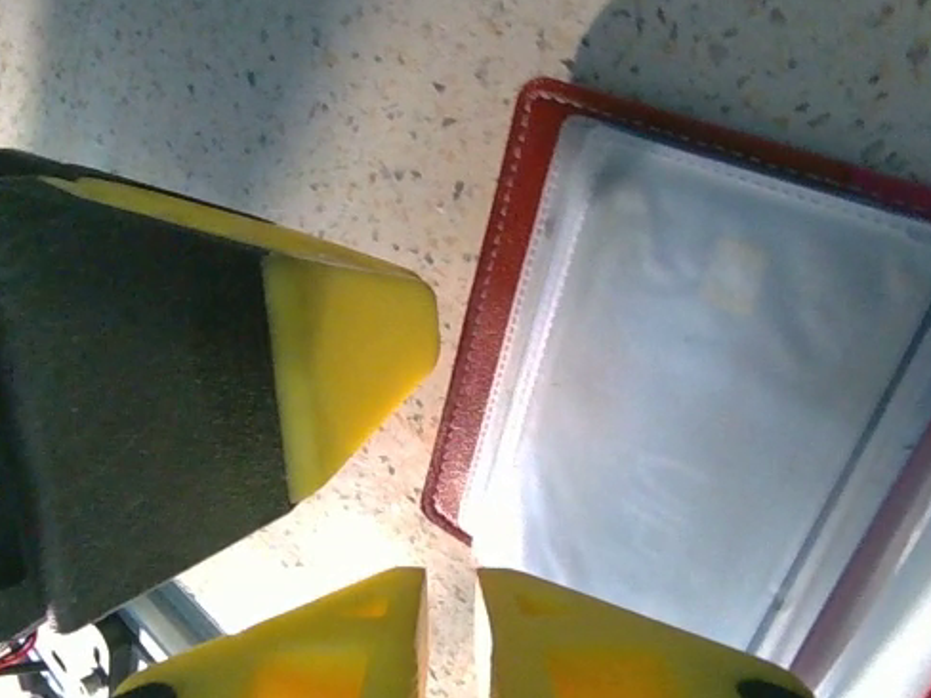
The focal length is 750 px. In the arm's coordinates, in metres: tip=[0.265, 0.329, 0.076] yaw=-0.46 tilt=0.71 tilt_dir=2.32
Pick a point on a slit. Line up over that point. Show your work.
Slit: pixel (846, 470)
Where the gripper would land: (636, 467)
Gap right in the image ≈ 0.033 m
Gap up in the image ≈ 0.007 m
Image right, in the arm's axes = (cos(yaw), sin(yaw)) = (cos(-0.46), sin(-0.46)) = (0.896, -0.444)
Image up, in the arm's axes = (-sin(yaw), cos(yaw)) = (0.444, 0.896)
Move = gap right × image right + gap up × image up = 0.033 × (0.896, -0.444) + 0.007 × (0.444, 0.896) = (0.033, -0.008) m
New position = tip + move = (0.265, 0.329) + (0.033, -0.008) = (0.298, 0.321) m
Distance to move = √(0.033² + (-0.008)²) = 0.034 m
Lined up already (within 0.02 m)? 0.034 ≥ 0.02, so no
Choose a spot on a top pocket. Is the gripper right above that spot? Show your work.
Top pocket: pixel (724, 416)
Where the gripper would land: (636, 467)
Gap right in the image ≈ 0.014 m
Gap up in the image ≈ 0.012 m
Image right, in the arm's axes = (cos(yaw), sin(yaw)) = (cos(-0.46), sin(-0.46)) = (0.896, -0.444)
Image up, in the arm's axes = (-sin(yaw), cos(yaw)) = (0.444, 0.896)
Move = gap right × image right + gap up × image up = 0.014 × (0.896, -0.444) + 0.012 × (0.444, 0.896) = (0.018, 0.005) m
New position = tip + move = (0.265, 0.329) + (0.018, 0.005) = (0.283, 0.334) m
Distance to move = √(0.018² + 0.005²) = 0.019 m
Lined up (within 0.02 m)? 0.019 < 0.02, so yes
